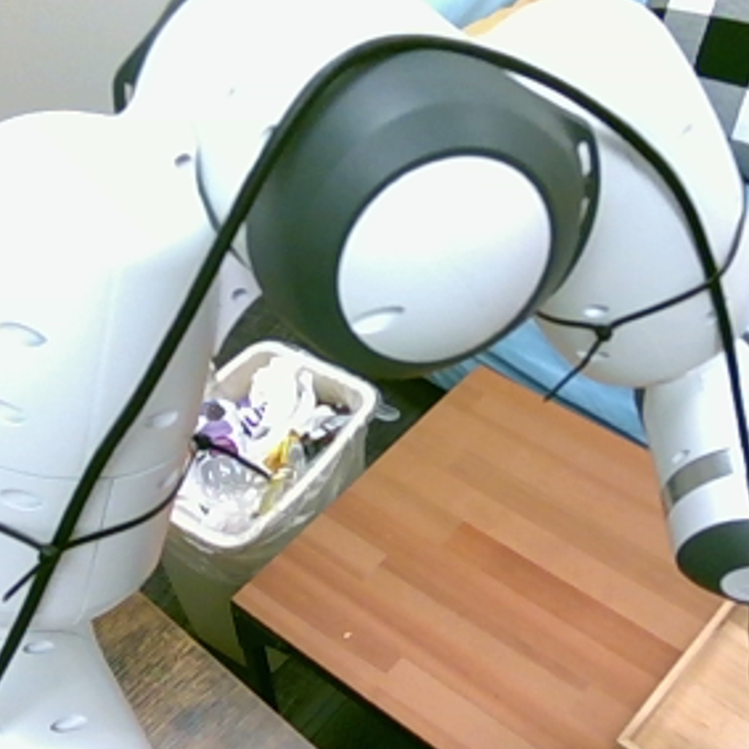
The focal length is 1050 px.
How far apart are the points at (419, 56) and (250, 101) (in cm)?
6.1
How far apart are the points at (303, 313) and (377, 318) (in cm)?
2.6
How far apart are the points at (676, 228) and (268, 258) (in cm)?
17.3
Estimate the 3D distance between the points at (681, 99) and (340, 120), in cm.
15.4
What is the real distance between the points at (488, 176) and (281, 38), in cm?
9.9
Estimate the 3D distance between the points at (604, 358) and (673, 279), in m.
0.05
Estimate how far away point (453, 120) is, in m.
0.31
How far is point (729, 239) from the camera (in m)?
0.44
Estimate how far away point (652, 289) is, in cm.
43.5
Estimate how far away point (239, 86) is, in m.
0.36
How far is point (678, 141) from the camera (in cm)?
40.1
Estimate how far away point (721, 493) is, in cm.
62.6
